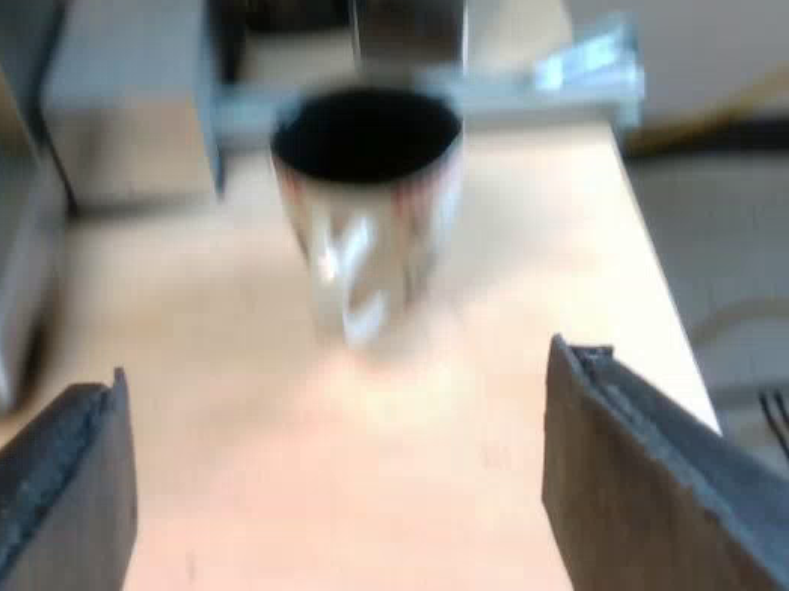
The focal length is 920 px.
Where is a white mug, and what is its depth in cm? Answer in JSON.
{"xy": [368, 157], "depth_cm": 43.6}
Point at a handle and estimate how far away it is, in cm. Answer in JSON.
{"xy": [334, 260], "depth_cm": 36.8}
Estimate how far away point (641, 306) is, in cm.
43.7
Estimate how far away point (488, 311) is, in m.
0.443
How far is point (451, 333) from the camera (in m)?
0.435
